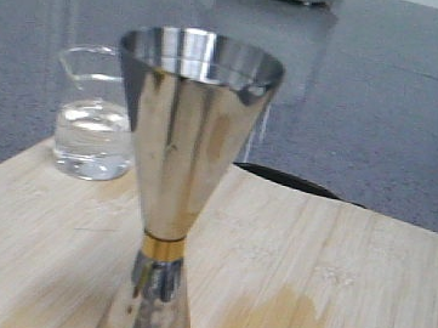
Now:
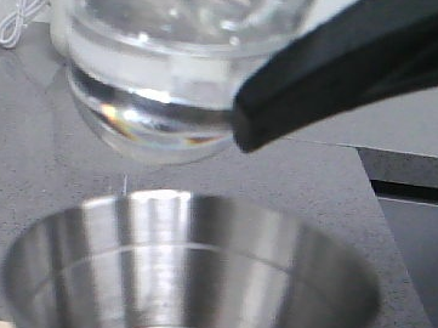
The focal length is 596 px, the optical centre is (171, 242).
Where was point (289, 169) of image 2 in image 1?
[425, 99]
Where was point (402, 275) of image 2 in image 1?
out of view
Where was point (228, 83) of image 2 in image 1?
out of view
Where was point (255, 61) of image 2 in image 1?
out of view
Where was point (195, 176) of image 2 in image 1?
[330, 86]
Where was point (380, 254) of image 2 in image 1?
out of view
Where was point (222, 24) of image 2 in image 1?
out of view
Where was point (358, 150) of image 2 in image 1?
out of view
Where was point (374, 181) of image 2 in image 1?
out of view
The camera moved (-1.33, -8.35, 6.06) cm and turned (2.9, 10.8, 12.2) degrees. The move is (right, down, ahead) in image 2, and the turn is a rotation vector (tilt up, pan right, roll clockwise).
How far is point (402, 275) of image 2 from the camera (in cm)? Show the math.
Match in image 1: out of view, so can't triangulate
Estimated depth ≈ 45.4 cm
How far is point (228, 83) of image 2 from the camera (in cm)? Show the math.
Match in image 1: out of view, so can't triangulate
Estimated depth ≈ 10.9 cm
